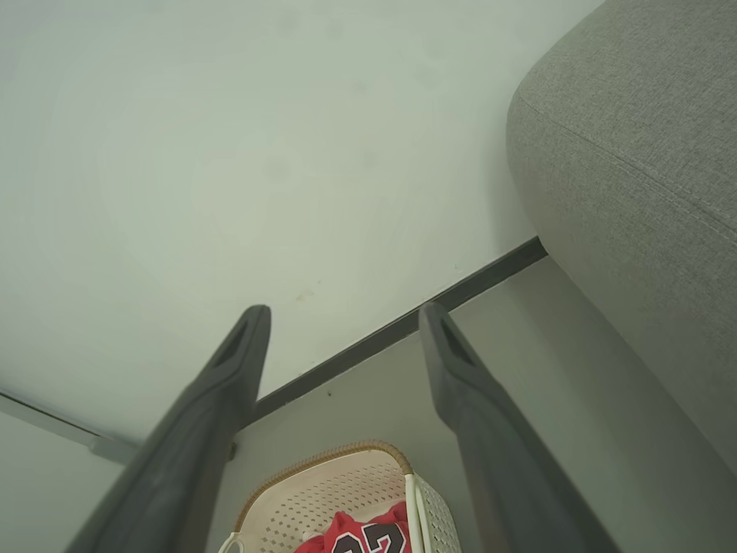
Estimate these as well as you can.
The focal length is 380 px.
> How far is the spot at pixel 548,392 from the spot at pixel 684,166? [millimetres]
378 mm
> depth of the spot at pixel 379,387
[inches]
27.8 in
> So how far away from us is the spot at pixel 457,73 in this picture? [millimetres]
472 mm
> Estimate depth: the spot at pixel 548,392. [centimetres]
51.3 cm
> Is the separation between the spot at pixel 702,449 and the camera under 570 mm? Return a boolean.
true
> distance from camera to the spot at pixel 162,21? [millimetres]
414 mm
